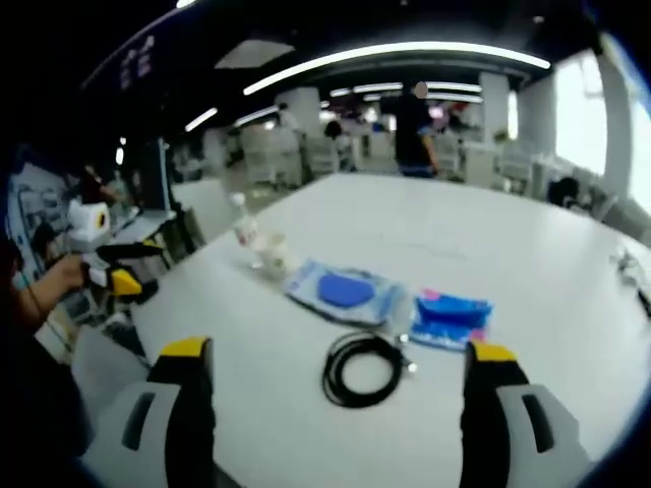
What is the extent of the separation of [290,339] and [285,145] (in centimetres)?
331.3

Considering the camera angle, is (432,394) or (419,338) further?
(419,338)

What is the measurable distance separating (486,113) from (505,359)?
5821mm

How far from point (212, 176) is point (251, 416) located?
555.2 centimetres

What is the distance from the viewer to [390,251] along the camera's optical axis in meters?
0.494

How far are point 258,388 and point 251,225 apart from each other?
13.25 inches

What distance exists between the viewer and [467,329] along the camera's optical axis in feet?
0.892

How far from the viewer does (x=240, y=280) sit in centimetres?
46.7

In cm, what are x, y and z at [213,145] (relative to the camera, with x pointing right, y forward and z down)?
(-304.9, 433.0, -255.7)

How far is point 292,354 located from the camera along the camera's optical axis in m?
0.296

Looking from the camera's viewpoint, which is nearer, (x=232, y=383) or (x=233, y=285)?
(x=232, y=383)

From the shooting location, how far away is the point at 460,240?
1.615ft

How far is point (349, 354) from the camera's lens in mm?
277

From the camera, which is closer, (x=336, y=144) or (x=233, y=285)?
(x=233, y=285)

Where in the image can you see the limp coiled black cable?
(364,369)

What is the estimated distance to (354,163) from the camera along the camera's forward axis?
3.523 metres

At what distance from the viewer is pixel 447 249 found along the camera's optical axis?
46.9cm

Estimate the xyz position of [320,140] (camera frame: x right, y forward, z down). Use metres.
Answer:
(-0.202, 2.756, -1.502)
